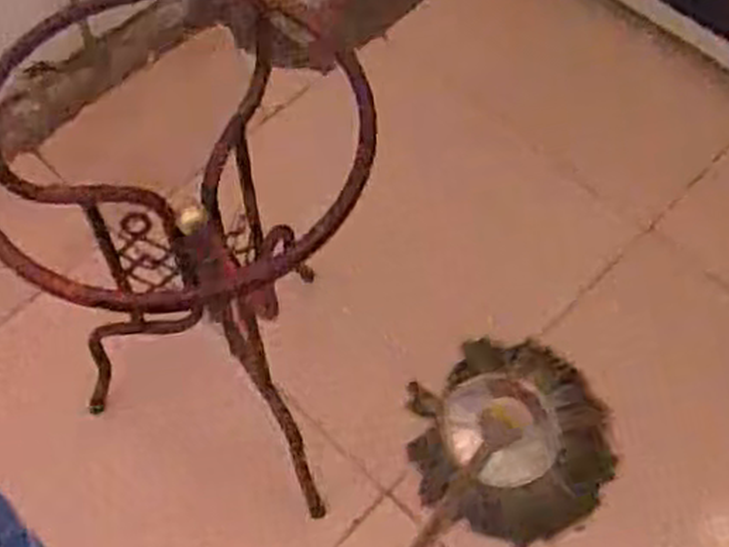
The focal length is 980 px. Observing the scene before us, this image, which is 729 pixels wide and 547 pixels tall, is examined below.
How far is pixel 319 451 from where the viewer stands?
140.6 centimetres

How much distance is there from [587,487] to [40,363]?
806 mm

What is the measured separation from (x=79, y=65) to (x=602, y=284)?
3.155 feet

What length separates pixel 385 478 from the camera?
138.3cm

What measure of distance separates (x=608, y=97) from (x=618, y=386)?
1.712ft

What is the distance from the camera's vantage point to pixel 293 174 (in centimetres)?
166.8

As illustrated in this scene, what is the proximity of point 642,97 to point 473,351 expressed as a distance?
0.61 m

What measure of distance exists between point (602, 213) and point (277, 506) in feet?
2.54

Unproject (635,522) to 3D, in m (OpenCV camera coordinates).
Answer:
(0.409, 0.375, 1.517)

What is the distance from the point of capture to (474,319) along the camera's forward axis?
69.47 inches

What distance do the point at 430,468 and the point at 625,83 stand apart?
0.80m

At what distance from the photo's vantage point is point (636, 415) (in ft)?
5.27

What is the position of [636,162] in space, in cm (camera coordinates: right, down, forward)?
(48.3, -19.8, 173.6)

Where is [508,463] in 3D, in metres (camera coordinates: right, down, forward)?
(0.188, 0.247, 1.301)

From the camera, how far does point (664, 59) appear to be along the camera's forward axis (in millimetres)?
1702

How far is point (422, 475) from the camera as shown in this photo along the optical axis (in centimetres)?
137.8

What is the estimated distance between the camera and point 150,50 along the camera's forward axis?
5.326 feet

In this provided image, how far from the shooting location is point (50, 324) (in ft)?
4.79
